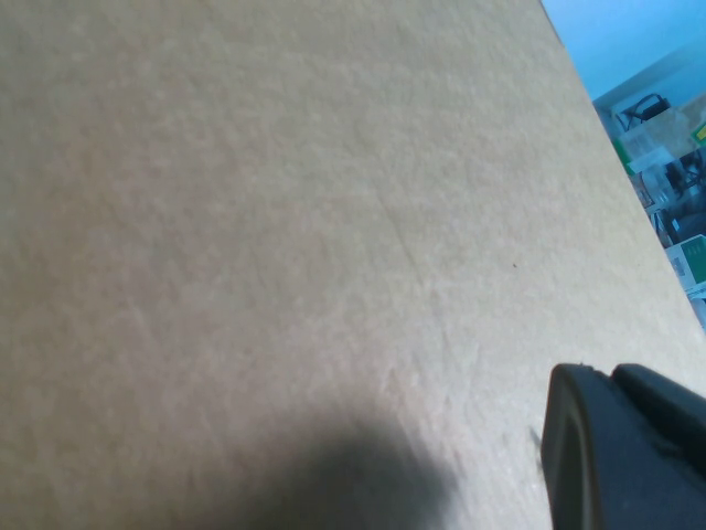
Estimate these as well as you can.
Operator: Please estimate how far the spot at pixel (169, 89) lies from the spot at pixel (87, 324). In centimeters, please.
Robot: Approx. 5.1cm
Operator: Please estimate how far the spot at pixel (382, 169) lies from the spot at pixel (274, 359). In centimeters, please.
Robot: Approx. 6.6cm
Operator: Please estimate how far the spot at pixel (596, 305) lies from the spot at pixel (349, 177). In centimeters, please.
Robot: Approx. 10.3cm
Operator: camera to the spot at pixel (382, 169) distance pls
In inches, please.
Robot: Approx. 6.6in
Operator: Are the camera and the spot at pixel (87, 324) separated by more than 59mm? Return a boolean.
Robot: True
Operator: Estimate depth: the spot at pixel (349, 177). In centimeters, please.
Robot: Approx. 15.6cm
